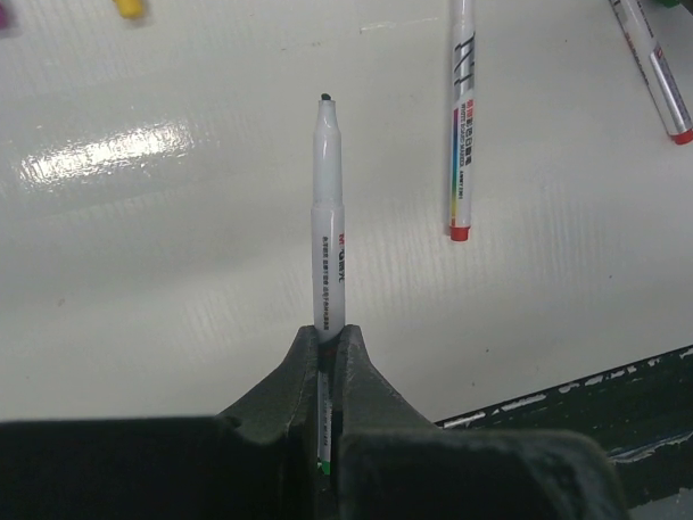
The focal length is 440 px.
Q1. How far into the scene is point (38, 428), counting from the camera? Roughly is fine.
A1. 3 centimeters

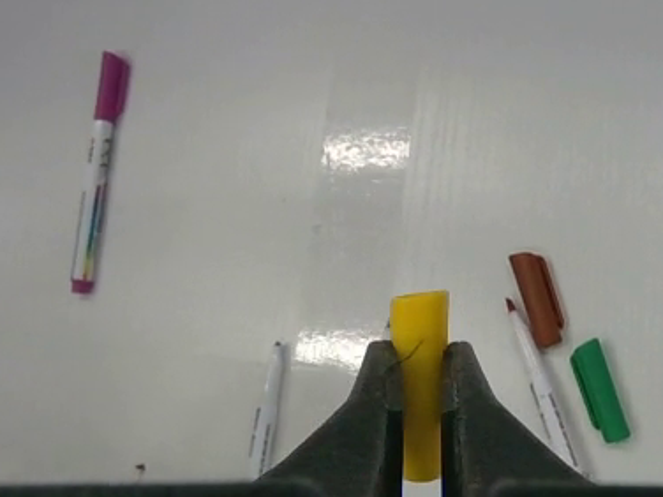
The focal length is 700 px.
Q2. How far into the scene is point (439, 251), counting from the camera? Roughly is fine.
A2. 32 centimeters

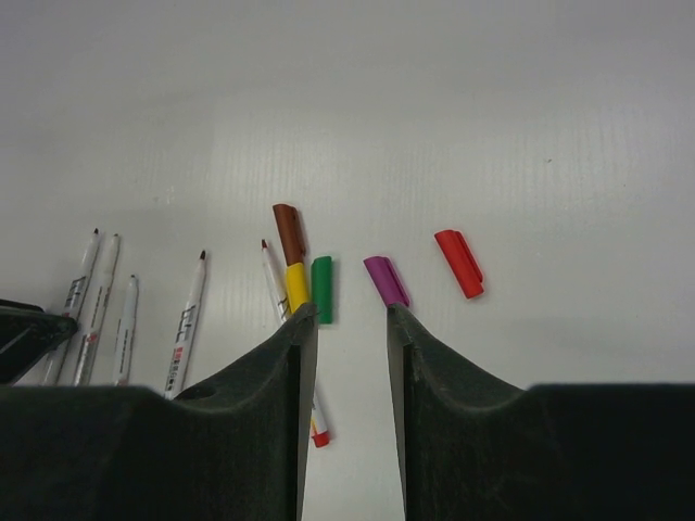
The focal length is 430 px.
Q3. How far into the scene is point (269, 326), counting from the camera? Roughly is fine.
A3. 28 centimeters

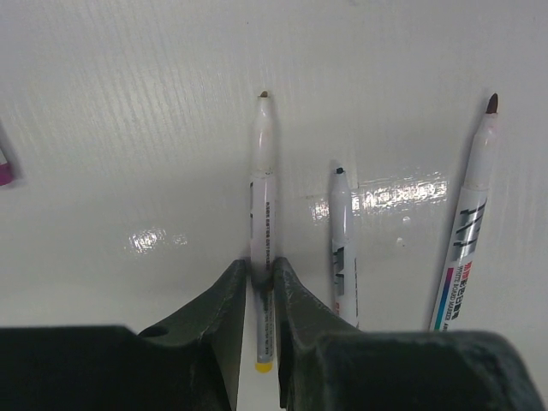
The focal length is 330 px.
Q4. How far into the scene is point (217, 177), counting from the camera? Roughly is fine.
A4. 13 centimeters

